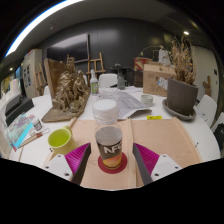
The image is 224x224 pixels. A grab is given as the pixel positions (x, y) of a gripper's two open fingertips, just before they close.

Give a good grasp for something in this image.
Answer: [[88, 123], [125, 120]]

